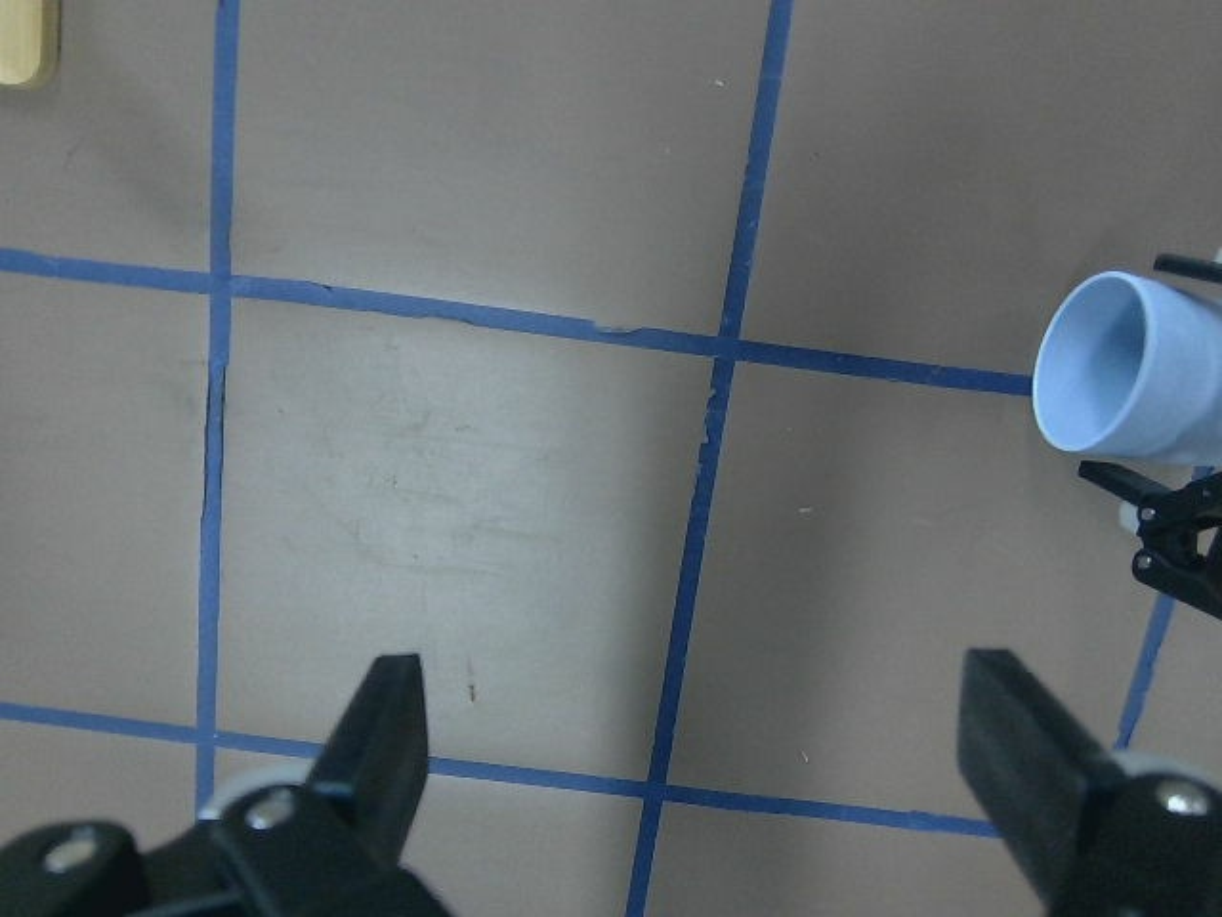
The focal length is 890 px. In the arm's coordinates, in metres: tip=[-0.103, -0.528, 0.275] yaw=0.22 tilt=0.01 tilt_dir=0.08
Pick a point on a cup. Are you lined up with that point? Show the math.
Cup: at (1117, 363)
Spot straight below the gripper: (656, 418)
Offset right in the picture ~ 0.204 m
Offset up in the picture ~ 0.025 m
Picture right, in the arm's axes = (cos(yaw), sin(yaw)) = (cos(0.22), sin(0.22)) = (0.976, 0.218)
Picture up, in the arm's axes = (-sin(yaw), cos(yaw)) = (-0.218, 0.976)
Move = offset right * picture right + offset up * picture up = 0.204 * (0.976, 0.218) + 0.025 * (-0.218, 0.976) = (0.194, 0.069) m
Goal = tip + move = (-0.103, -0.528) + (0.194, 0.069) = (0.091, -0.459) m
Length of the move = sqrt(0.194**2 + 0.069**2) = 0.206 m
Lined up (within 0.02 m)? 0.206 >= 0.02, so no
